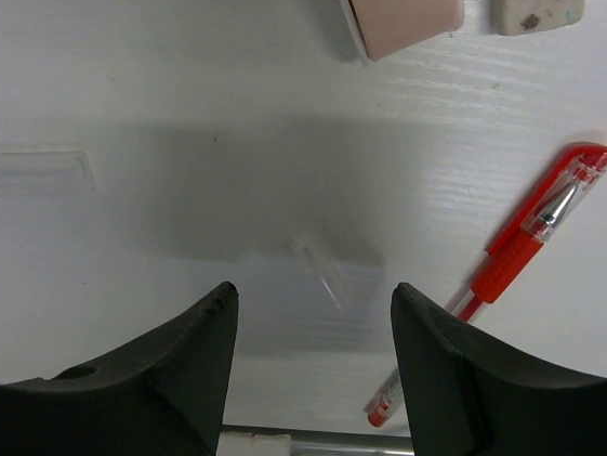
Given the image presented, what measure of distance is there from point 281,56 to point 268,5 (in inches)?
0.55

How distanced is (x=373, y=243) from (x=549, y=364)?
0.08 meters

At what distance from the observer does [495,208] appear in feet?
0.47

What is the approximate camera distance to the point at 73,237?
6.39 inches

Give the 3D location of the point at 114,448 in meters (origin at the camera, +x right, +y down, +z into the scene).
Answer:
(-0.027, 0.031, 0.061)

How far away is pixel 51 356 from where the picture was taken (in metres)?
0.20

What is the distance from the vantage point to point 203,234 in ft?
0.52

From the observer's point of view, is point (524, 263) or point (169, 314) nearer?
point (524, 263)

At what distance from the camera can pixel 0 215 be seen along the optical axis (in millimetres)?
159

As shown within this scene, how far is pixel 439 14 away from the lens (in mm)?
92

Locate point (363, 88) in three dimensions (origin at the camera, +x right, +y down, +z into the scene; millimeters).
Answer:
(18, -42, 128)

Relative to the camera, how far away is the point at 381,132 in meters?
0.13

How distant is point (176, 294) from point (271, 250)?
0.04 m

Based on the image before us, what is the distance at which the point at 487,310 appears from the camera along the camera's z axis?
0.17 meters

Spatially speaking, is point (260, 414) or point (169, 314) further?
point (260, 414)

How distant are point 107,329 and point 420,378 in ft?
0.45

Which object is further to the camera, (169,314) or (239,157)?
(169,314)

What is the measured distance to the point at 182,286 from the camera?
0.17 meters

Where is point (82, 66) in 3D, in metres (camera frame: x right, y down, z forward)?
(-0.067, -0.049, 0.131)

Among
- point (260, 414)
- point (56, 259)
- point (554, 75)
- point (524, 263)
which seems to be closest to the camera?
point (554, 75)

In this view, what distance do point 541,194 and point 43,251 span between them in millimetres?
182

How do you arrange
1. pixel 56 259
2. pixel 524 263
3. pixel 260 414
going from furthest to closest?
1. pixel 260 414
2. pixel 56 259
3. pixel 524 263

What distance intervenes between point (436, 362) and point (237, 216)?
0.287 feet
